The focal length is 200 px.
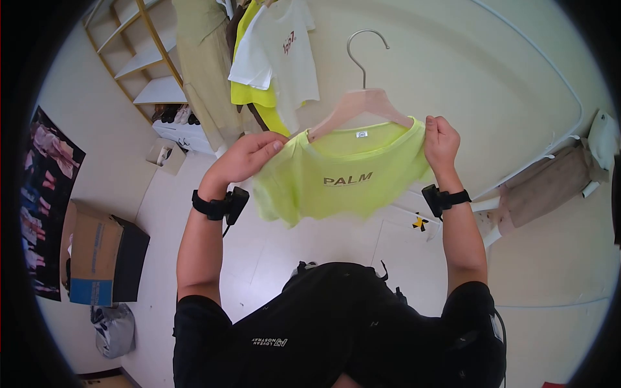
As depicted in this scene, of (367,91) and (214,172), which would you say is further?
(214,172)

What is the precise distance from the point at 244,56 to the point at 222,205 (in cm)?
44.3

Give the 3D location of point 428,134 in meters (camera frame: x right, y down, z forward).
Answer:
(0.182, -0.114, 0.302)

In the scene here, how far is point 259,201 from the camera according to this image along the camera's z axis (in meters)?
0.42

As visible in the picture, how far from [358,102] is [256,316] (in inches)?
14.27

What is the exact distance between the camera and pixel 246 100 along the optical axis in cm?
59.9

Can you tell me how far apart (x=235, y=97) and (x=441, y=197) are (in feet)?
2.20

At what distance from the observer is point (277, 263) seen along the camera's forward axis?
136.2 cm

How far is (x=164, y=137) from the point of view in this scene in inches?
55.40

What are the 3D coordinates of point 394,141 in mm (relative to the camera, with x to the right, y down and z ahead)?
(127, -108, 336)

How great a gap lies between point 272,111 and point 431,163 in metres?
0.64

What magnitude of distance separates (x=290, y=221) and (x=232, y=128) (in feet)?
2.76

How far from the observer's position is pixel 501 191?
1070 millimetres

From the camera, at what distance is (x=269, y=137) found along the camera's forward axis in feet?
1.00

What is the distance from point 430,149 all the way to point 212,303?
45.9 cm

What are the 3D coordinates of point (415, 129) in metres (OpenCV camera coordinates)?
(0.157, -0.121, 0.303)

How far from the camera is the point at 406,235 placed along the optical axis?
1.44 m

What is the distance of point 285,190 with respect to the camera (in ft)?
1.32

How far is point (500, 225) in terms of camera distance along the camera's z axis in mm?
970
